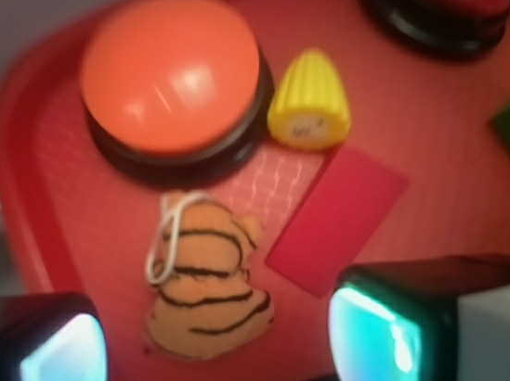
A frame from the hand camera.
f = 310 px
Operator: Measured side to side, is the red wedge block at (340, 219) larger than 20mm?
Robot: Yep
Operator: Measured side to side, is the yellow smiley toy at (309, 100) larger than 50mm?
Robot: Nope
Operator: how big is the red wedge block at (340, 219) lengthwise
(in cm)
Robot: 5.9cm end to end.
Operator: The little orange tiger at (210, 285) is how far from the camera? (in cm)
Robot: Depth: 10.6cm.
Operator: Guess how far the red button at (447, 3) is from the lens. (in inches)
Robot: Close to 4.8in.
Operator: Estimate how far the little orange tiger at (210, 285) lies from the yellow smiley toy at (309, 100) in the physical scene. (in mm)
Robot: Around 77mm, point to point.
